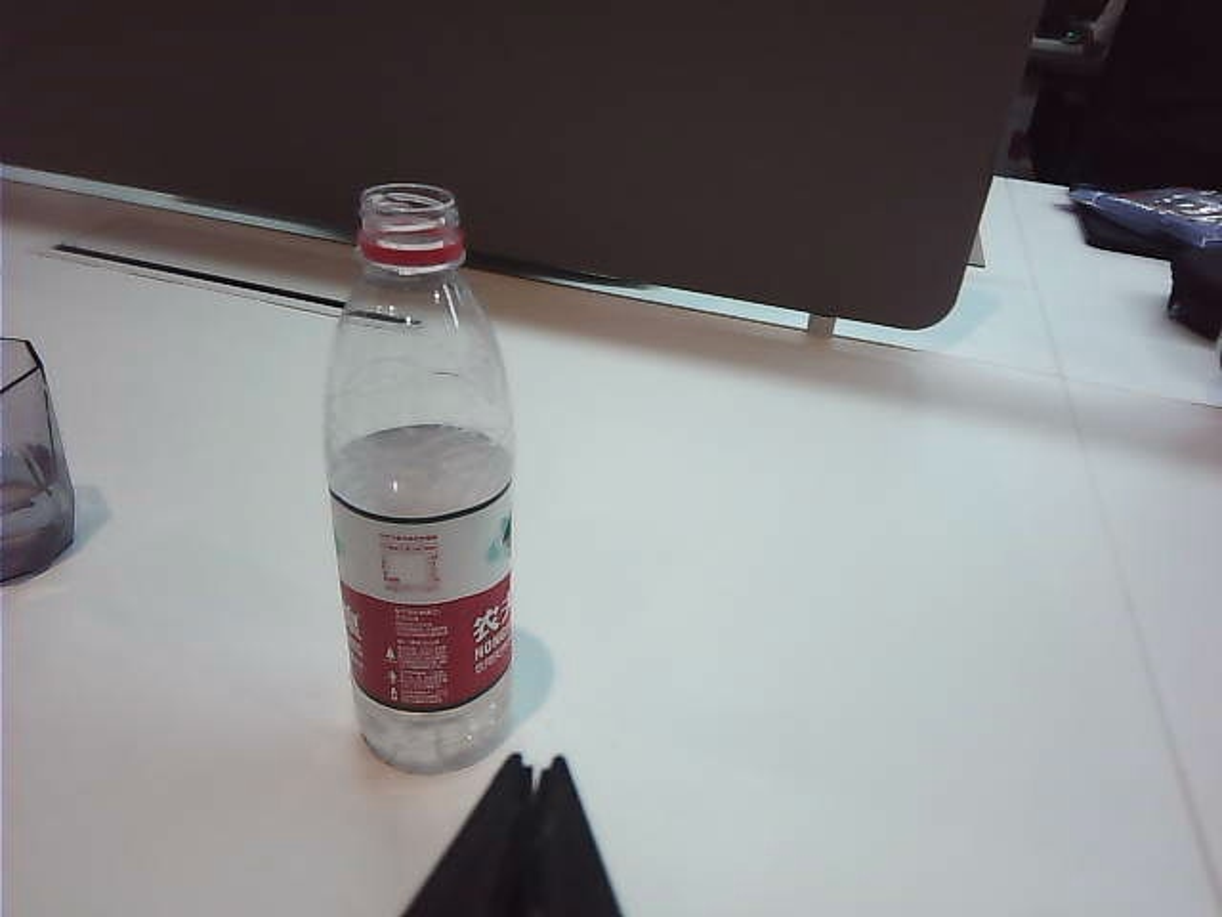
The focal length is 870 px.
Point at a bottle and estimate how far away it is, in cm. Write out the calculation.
Position in the image: (417, 396)
Opposite edges: (329, 477), (510, 477)
Apparent span = 510 − 329 = 181 px
Real span ≈ 6.2 cm
Depth = focal length × real span ÷ apparent span = 870 × 6.2 ÷ 181 = 29.8 cm
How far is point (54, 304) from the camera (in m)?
0.711
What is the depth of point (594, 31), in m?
0.696
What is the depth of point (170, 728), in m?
0.369
